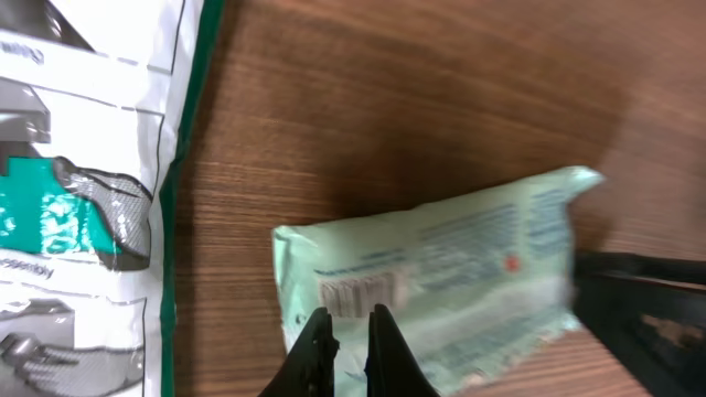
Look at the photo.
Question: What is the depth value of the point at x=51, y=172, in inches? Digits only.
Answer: 3.1

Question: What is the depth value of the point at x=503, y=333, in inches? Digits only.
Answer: 5.8

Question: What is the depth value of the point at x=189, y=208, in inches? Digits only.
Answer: 4.2

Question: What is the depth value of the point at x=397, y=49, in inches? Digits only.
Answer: 4.6

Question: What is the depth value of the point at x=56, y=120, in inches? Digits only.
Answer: 3.0

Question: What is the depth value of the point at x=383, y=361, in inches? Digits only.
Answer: 2.5

